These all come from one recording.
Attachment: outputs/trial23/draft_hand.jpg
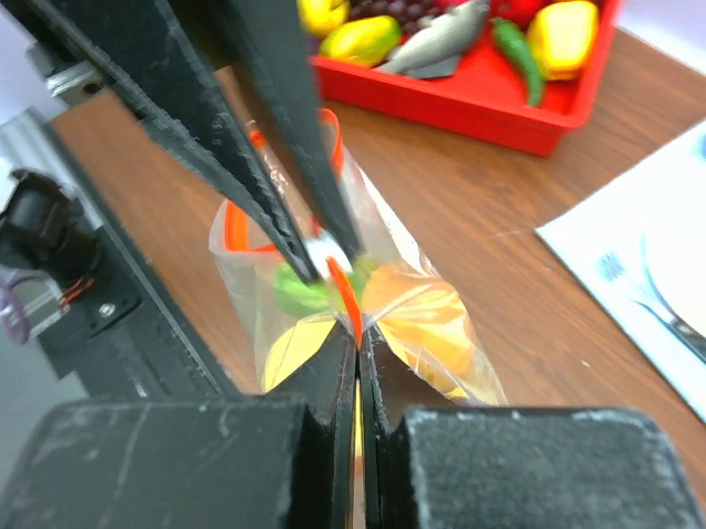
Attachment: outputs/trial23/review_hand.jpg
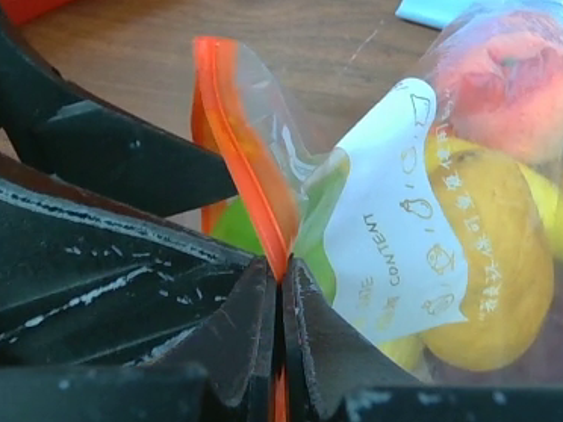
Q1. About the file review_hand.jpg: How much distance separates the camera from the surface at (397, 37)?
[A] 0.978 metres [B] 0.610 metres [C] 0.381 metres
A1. [C]

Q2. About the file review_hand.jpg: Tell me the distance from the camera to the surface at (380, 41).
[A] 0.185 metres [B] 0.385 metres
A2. [B]

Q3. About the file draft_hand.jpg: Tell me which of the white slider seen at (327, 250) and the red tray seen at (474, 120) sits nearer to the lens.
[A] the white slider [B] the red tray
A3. [A]

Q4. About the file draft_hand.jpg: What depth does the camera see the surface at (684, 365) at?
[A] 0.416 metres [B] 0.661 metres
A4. [A]

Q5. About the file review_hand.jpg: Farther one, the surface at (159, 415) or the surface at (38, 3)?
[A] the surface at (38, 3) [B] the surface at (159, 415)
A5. [A]

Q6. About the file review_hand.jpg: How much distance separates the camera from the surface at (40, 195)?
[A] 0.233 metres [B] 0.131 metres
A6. [B]

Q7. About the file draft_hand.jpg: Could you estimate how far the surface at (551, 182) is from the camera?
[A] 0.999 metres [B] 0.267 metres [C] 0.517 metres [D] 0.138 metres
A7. [C]

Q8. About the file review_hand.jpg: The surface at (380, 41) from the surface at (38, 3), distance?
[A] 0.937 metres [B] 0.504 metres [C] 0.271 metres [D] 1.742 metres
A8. [C]

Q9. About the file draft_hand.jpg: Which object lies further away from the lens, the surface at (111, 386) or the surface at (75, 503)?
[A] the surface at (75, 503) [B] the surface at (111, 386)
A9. [B]

